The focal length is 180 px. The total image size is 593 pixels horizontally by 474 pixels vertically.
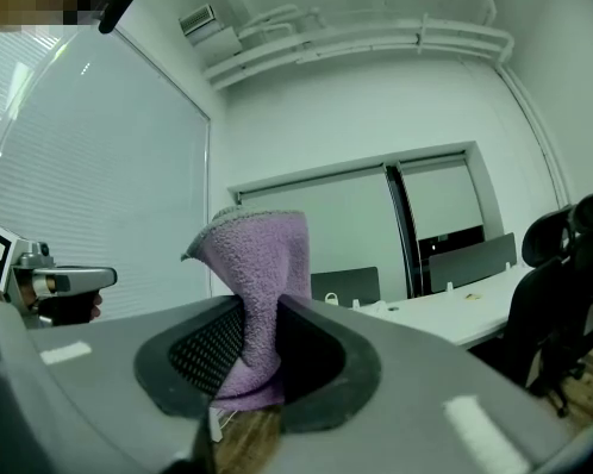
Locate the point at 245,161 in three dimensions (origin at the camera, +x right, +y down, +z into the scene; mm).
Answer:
(-427, -651, 1415)

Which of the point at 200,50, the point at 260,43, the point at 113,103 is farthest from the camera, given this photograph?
the point at 260,43

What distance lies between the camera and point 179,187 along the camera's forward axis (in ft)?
3.03

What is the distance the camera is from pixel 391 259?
1.31 m

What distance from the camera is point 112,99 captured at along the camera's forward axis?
1.409 feet

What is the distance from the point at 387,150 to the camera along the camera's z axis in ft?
3.94

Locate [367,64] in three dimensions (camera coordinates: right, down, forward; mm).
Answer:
(765, -1603, 1254)

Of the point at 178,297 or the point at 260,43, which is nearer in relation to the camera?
the point at 178,297

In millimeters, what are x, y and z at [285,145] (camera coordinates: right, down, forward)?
(-77, -745, 1358)

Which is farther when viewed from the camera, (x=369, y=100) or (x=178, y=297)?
(x=369, y=100)

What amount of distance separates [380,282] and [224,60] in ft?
7.73

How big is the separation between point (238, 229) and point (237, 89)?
7.231 feet

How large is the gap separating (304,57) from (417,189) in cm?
145.4

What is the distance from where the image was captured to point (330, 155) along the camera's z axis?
50.40 inches

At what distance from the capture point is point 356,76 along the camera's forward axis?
4.170 ft

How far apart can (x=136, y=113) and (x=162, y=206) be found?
54.7cm

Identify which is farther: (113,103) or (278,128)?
(278,128)

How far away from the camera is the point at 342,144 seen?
4.162ft

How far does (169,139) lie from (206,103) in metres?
0.65

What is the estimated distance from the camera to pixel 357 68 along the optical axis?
4.172 ft

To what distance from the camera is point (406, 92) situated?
1183 mm

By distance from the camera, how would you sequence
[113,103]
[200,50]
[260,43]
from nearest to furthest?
[113,103]
[200,50]
[260,43]

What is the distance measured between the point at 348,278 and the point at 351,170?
826 mm
